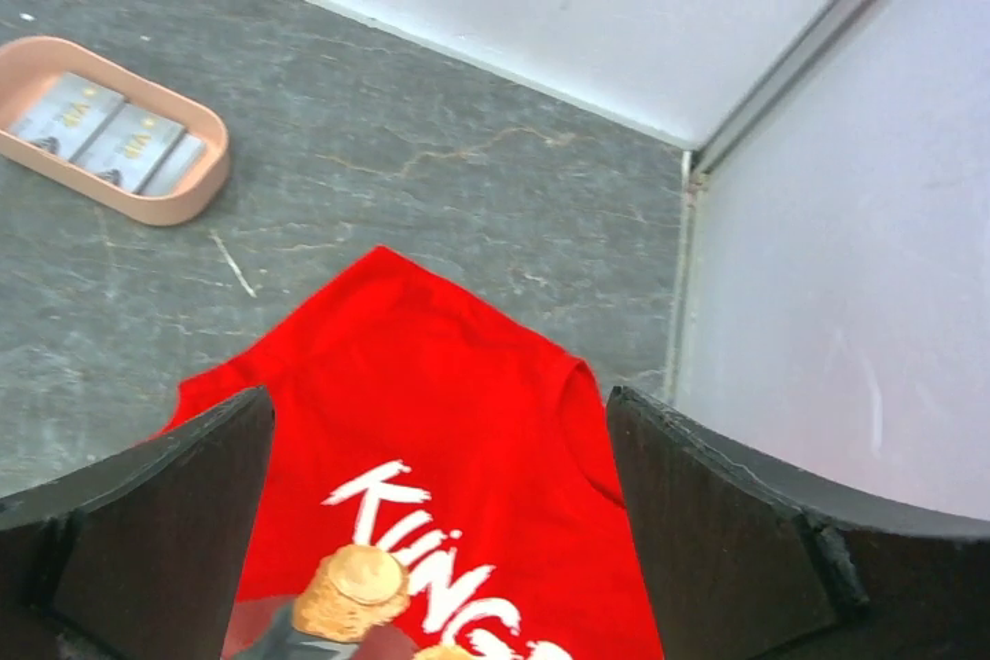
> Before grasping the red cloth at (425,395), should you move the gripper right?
no
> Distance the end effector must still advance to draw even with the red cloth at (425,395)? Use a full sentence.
The forward offset of the red cloth at (425,395) from the gripper's fingertips along the approach axis is 16.4 centimeters.
